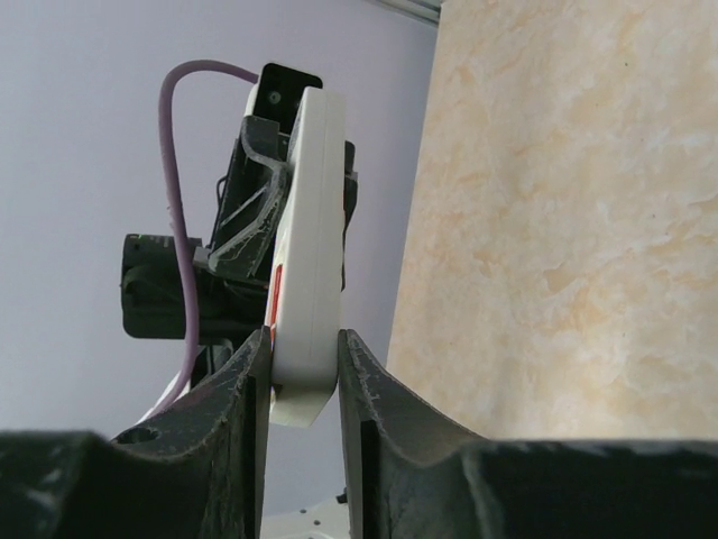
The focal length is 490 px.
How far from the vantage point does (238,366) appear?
0.11 m

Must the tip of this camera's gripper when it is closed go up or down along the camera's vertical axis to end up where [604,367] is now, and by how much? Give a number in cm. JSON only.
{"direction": "down", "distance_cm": 6.5}

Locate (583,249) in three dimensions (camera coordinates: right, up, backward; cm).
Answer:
(21.4, 1.9, -48.2)

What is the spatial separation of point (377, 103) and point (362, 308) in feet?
1.15

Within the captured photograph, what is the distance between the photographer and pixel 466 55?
734 millimetres

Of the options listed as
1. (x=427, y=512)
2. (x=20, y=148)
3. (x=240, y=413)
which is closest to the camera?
(x=427, y=512)

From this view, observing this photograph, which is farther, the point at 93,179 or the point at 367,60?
the point at 367,60

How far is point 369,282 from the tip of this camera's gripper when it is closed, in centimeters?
68.6

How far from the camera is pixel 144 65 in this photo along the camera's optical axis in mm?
687

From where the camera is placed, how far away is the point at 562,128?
536 mm

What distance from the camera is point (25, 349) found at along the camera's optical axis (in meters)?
0.63

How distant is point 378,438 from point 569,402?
0.45 metres

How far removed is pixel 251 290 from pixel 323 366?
8.06 inches

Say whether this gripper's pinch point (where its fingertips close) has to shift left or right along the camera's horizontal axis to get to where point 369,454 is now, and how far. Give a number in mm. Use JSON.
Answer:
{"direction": "right", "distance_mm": 18}

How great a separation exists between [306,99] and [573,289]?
369 millimetres

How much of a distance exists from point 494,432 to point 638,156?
313 millimetres

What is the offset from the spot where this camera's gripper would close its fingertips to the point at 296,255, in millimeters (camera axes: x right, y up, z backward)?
(-4, 26, -6)

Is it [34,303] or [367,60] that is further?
[367,60]

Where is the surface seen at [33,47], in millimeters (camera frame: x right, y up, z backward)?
(-450, 306, -630)

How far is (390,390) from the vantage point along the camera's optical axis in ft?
0.32

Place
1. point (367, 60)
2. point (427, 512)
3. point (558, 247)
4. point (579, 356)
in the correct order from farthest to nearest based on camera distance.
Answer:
point (367, 60) > point (558, 247) > point (579, 356) > point (427, 512)

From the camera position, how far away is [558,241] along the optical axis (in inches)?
20.24

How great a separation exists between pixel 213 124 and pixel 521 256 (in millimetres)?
485

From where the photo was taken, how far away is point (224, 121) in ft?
2.42

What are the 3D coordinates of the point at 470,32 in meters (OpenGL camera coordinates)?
(0.164, 0.353, -0.737)

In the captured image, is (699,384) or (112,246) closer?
(699,384)

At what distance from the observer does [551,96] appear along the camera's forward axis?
55.9 cm
